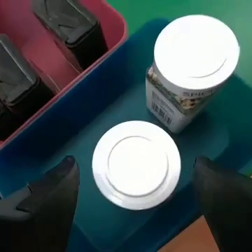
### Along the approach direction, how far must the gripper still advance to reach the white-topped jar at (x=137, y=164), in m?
0.007 m

